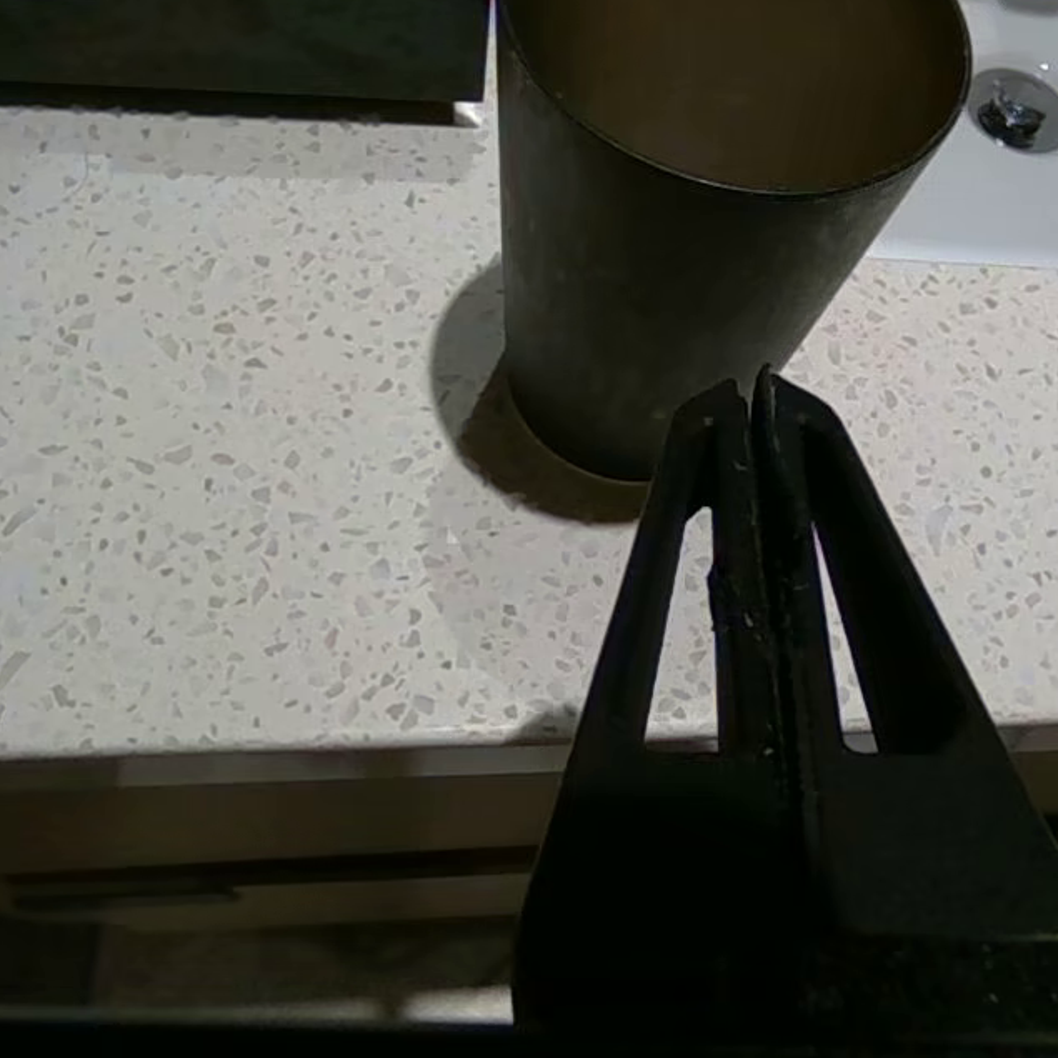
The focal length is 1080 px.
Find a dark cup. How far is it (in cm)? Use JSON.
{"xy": [730, 19], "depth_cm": 20.5}
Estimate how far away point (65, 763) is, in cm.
20.8
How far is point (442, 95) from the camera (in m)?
0.28
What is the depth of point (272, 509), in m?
0.24
